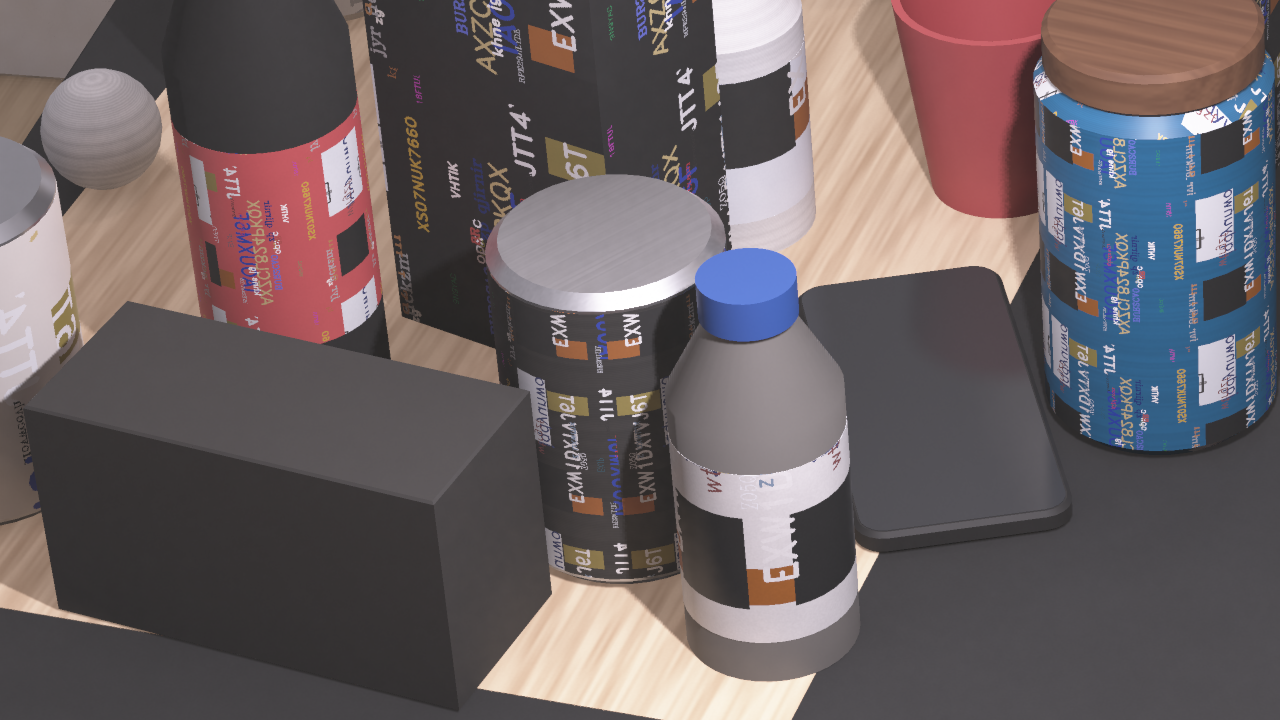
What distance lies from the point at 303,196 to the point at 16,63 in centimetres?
152.5

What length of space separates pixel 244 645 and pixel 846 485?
0.645 ft

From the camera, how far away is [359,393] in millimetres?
1558

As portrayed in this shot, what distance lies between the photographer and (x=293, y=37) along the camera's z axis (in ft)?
5.232

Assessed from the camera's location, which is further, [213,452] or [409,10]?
[409,10]

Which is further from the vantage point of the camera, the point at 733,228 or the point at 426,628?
the point at 733,228

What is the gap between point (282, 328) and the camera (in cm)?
164.6

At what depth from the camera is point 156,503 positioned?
5.128 feet

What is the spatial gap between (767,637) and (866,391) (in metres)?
0.143

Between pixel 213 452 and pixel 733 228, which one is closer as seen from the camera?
pixel 213 452

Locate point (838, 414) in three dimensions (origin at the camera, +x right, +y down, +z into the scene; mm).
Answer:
(59, 16, 1517)

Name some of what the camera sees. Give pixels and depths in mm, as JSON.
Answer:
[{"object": "cup", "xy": [975, 98], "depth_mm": 1719}, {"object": "bottle", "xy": [761, 478], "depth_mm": 1510}]

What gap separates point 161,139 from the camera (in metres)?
1.839

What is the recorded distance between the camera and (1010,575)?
1.589 meters

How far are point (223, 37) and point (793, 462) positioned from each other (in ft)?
0.765

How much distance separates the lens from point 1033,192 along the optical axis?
1748 mm

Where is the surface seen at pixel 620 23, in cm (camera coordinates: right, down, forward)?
(-0.6, -10.6, 161.7)

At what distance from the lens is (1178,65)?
1556mm
